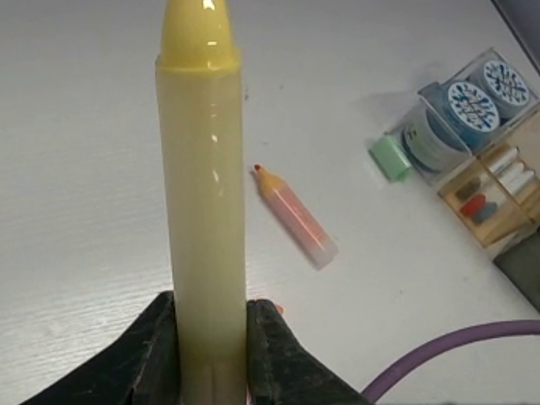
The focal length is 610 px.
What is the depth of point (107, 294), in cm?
42.6
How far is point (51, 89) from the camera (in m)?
0.486
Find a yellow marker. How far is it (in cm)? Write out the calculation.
Pixel: (199, 69)
Edge pixels: (163, 160), (241, 158)
Size in pixels = sqrt((241 - 163)^2 + (160 - 158)^2) = 78 px
True size ≈ 1.3 cm
Distance from the camera = focal length * true size / size in pixels = 610 * 1.3 / 78 = 10.2 cm
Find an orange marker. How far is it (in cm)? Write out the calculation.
Pixel: (283, 200)
Edge pixels: (254, 165), (329, 260)
Size in pixels = sqrt((329 - 254)^2 + (260 - 165)^2) = 121 px
True size ≈ 10.3 cm
Distance from the camera = focal length * true size / size in pixels = 610 * 10.3 / 121 = 51.9 cm
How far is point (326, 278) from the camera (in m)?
0.506
